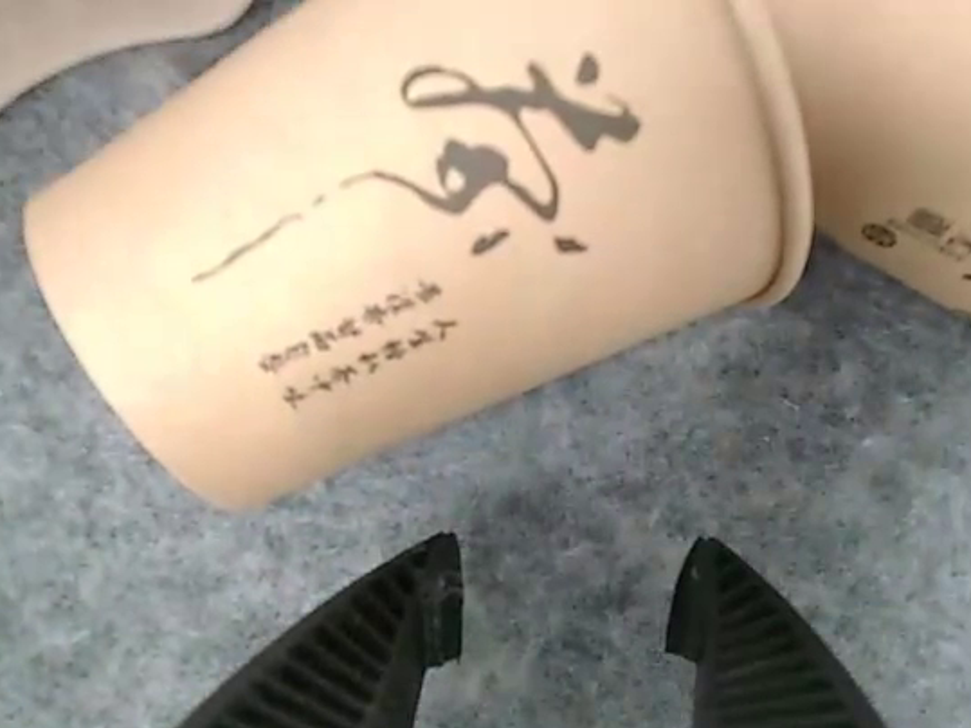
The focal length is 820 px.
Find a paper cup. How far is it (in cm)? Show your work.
Location: (409, 211)
Endpoints: (69, 339), (781, 56)
Apparent size = √((781 - 69)² + (339 - 56)²) = 766 px
True size ≈ 8.5 cm
Depth = focal length · true size / apparent size = 820 · 8.5 / 766 = 9.1 cm
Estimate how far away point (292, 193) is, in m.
0.092
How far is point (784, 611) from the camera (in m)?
0.108
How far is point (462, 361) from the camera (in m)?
0.104
